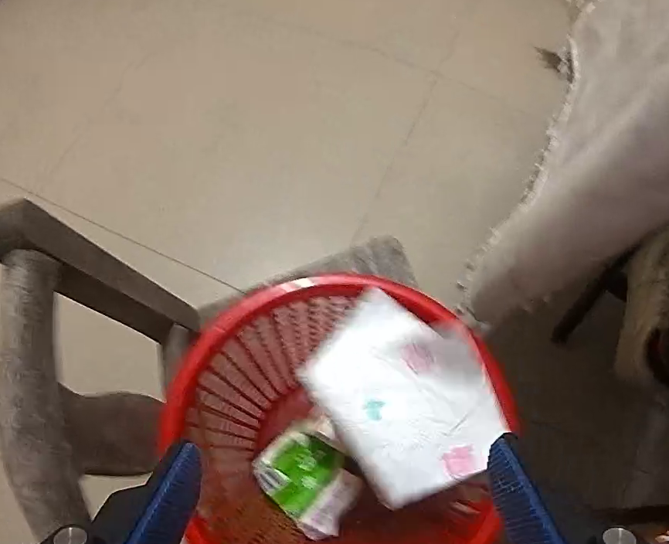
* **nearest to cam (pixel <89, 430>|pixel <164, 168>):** pixel <89, 430>
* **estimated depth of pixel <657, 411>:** 65 cm
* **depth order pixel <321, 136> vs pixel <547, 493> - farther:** pixel <321, 136>
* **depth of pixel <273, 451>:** 37 cm
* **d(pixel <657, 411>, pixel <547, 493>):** 79 cm
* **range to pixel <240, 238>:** 74 cm
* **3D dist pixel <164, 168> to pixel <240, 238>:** 20 cm
